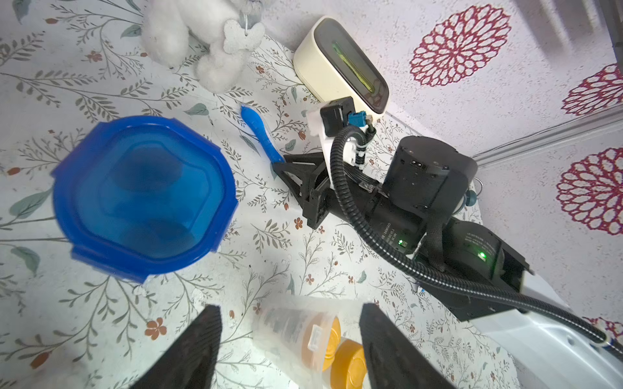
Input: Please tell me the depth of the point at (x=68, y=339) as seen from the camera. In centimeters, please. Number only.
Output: 18.2
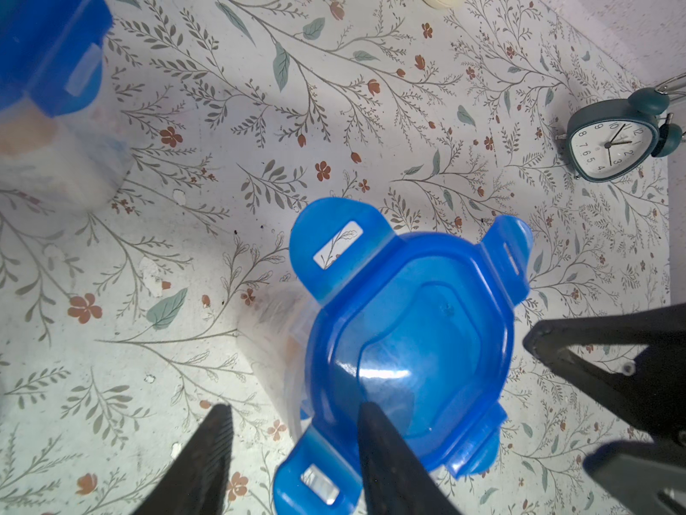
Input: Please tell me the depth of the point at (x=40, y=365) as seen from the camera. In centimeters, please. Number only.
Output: 15.2
